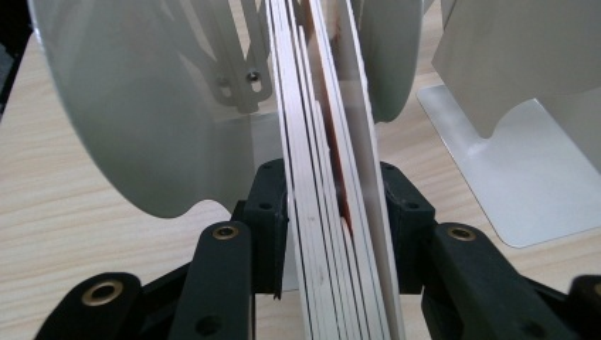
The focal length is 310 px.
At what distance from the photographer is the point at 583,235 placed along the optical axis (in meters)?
0.186

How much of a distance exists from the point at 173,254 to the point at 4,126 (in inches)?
8.04

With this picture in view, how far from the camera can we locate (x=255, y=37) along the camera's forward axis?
191 millimetres

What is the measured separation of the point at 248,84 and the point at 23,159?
0.632 feet

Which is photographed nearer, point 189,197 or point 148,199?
point 148,199

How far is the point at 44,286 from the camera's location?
19.3cm

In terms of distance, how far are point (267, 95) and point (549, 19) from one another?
170 mm

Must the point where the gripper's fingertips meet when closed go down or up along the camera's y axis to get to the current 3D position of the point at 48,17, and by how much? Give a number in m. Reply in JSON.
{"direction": "up", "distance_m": 0.033}

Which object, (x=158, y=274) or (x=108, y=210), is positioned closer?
(x=158, y=274)

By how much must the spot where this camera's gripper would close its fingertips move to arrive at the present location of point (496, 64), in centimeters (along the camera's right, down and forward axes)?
(10.2, -6.8, 6.1)

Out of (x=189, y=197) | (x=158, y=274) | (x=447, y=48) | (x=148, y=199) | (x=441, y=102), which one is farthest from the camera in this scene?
(x=441, y=102)

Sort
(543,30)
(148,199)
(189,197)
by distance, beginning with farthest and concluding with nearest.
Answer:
1. (543,30)
2. (189,197)
3. (148,199)

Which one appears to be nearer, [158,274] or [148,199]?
[148,199]

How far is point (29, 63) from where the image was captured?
30.1 centimetres

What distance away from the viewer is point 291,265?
7.43 inches

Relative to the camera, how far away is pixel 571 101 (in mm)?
210

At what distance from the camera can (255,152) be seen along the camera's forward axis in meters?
0.230

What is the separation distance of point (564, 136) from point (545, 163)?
0.098ft

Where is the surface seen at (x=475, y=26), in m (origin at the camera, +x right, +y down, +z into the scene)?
(0.105, -0.086, 0.183)

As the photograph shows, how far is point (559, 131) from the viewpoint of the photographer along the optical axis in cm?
22.2

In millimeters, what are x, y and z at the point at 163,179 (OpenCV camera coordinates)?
(-38, 2, 85)

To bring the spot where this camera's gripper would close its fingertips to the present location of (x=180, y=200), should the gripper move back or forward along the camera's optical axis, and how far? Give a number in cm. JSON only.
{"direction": "back", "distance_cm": 2.0}

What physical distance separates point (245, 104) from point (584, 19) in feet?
0.631

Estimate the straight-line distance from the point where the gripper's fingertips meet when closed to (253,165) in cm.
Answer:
11.6

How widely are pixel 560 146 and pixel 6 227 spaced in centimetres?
39.5

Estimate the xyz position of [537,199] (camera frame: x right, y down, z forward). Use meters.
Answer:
(0.154, 0.019, 0.198)

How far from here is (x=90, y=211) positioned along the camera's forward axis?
217 millimetres
